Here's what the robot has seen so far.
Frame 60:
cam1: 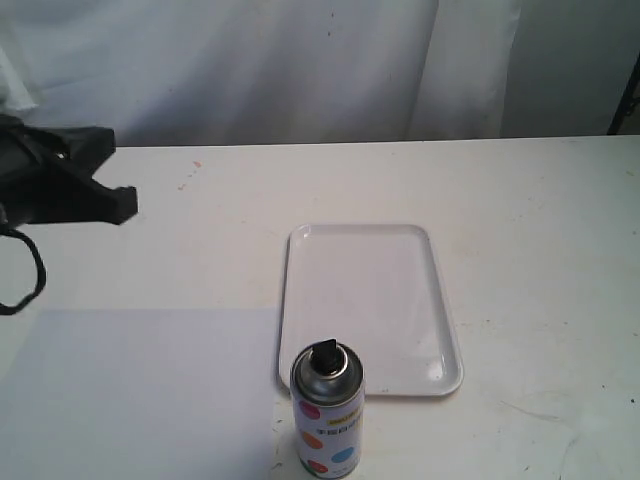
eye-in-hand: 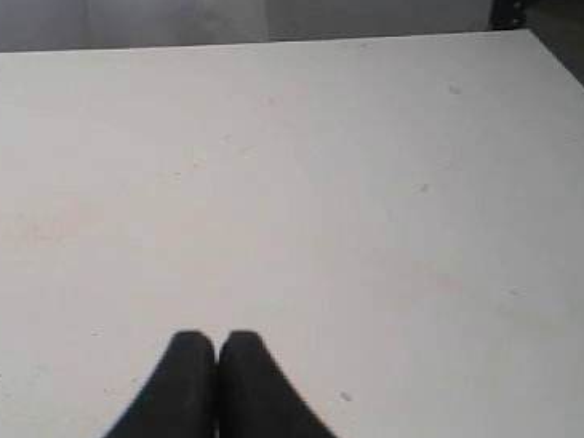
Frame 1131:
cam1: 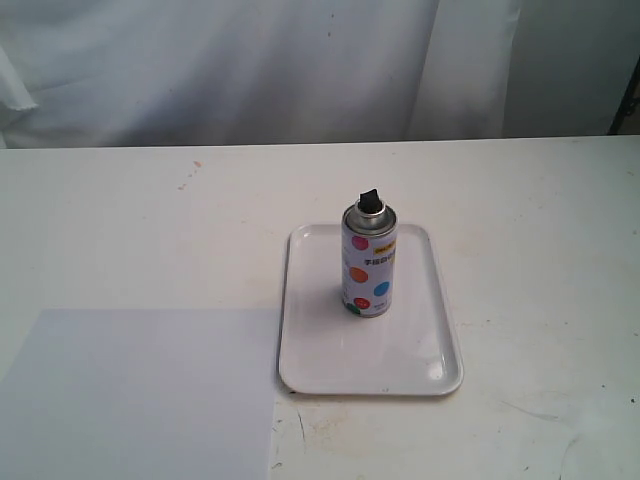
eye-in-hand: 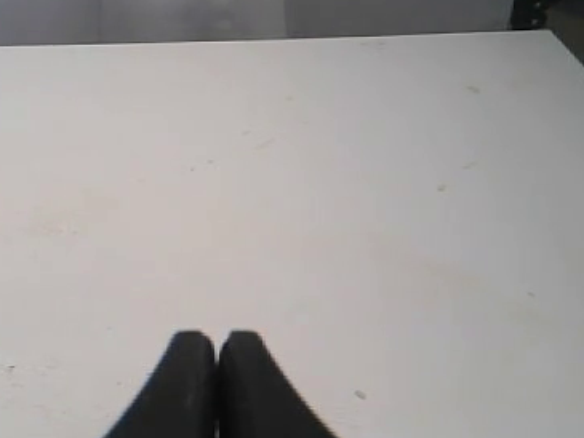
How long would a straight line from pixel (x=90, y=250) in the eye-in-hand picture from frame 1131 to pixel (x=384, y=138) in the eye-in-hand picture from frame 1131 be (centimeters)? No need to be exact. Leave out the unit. 23
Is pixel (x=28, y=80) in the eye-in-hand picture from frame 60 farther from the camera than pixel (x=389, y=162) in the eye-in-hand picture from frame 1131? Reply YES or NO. YES.
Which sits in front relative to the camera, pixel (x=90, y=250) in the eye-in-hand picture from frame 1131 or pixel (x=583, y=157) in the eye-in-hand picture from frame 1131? pixel (x=90, y=250) in the eye-in-hand picture from frame 1131
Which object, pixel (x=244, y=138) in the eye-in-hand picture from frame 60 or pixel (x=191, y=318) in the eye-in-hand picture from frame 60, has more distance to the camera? pixel (x=244, y=138) in the eye-in-hand picture from frame 60
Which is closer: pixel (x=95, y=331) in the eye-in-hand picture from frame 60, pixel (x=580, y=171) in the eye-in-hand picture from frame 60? pixel (x=95, y=331) in the eye-in-hand picture from frame 60
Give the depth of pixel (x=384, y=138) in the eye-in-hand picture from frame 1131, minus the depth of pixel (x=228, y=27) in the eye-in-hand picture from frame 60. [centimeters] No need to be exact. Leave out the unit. -25
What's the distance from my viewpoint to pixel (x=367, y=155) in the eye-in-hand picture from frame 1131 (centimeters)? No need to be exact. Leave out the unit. 54
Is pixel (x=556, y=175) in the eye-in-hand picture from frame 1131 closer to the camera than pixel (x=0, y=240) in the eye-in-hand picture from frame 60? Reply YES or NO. NO.
